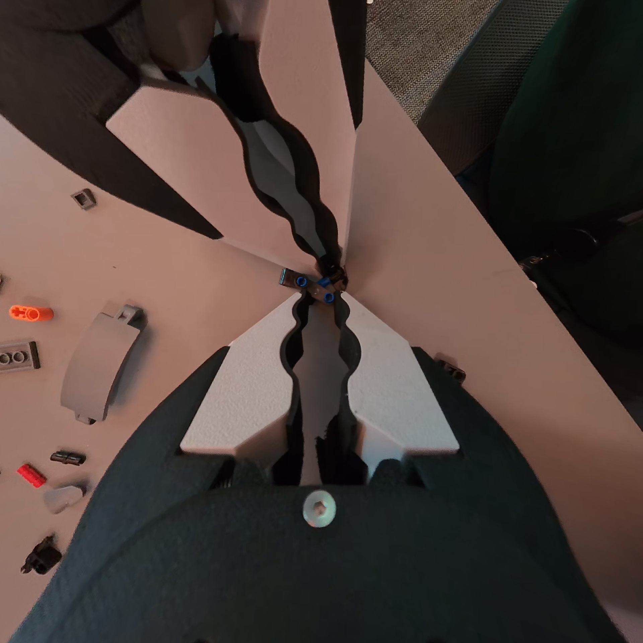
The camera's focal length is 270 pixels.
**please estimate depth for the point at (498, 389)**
162 millimeters or so.

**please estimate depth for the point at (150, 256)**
152 millimeters or so.

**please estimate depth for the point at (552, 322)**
159 millimeters or so.

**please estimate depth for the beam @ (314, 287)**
147 millimeters or so.

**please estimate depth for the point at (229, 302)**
155 millimeters or so.

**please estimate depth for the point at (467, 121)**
282 millimeters or so.

